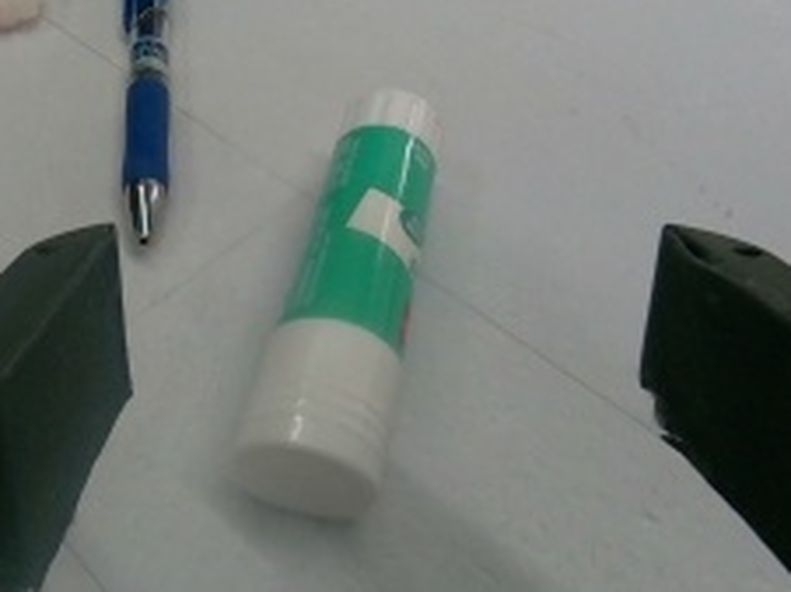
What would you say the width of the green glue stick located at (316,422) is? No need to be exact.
The breadth of the green glue stick located at (316,422) is about 2 cm.

